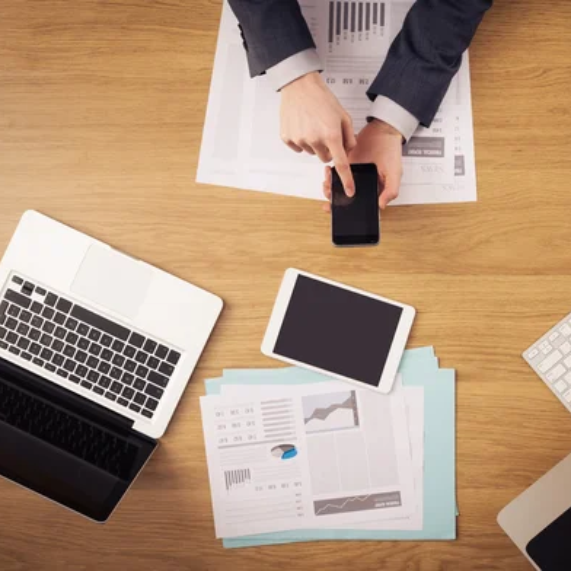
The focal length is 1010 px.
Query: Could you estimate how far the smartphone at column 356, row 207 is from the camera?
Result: The camera is separated from the smartphone at column 356, row 207 by 138.2 centimetres.
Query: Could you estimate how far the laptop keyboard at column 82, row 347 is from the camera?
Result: The camera is separated from the laptop keyboard at column 82, row 347 by 142.5 centimetres.
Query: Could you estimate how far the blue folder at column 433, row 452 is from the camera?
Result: The camera is separated from the blue folder at column 433, row 452 by 143.0 centimetres.
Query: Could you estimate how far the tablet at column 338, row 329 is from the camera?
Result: The camera is separated from the tablet at column 338, row 329 by 143.2 centimetres.
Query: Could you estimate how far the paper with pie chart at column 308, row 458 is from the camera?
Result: The camera is separated from the paper with pie chart at column 308, row 458 by 143.6 centimetres.
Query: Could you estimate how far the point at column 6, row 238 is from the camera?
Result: The camera is separated from the point at column 6, row 238 by 147.0 centimetres.
